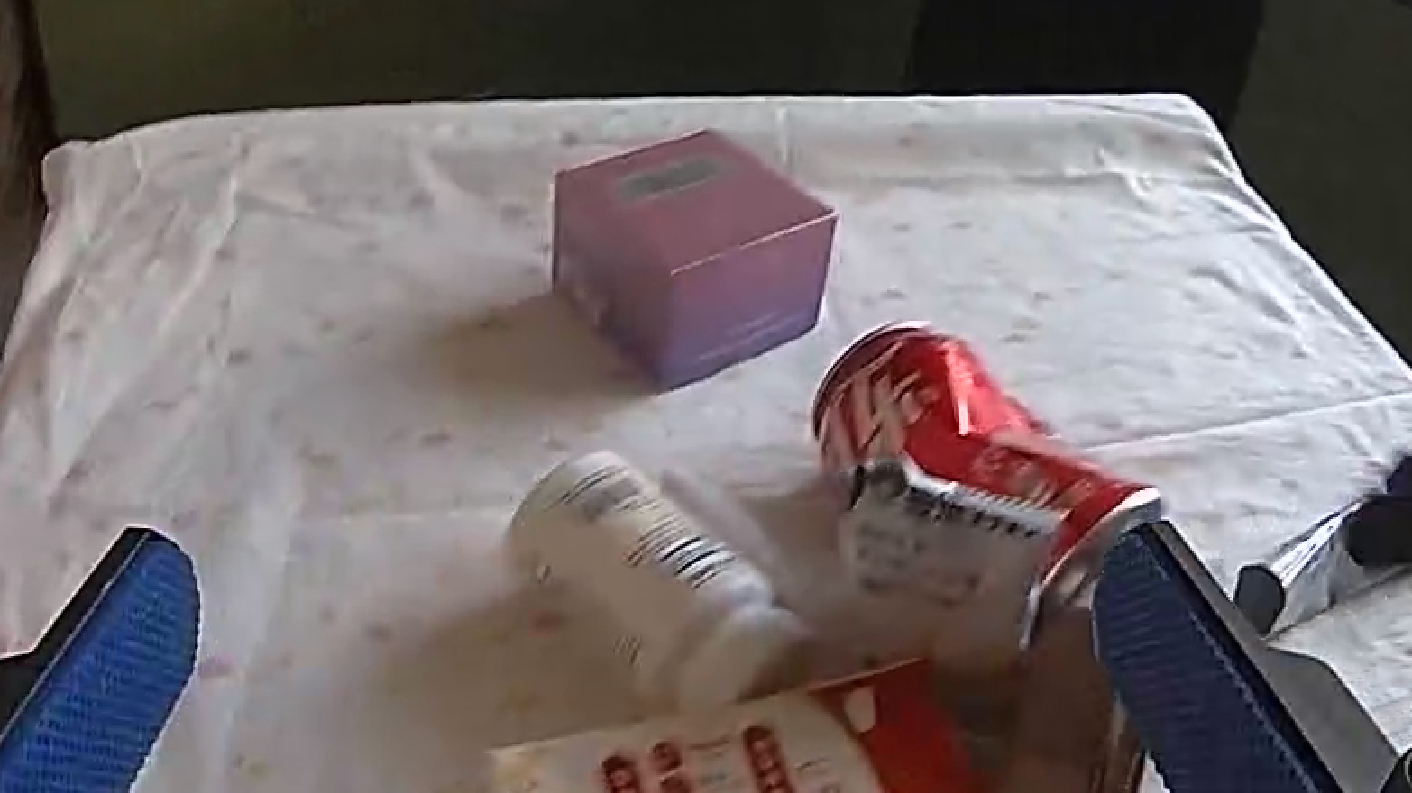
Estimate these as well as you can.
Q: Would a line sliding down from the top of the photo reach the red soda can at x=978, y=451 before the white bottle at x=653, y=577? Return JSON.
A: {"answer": "yes"}
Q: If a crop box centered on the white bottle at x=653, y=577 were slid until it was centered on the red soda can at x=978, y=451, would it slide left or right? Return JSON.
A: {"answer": "right"}
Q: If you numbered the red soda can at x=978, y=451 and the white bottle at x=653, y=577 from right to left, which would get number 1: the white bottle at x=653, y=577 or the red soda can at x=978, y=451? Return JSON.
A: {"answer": "the red soda can"}
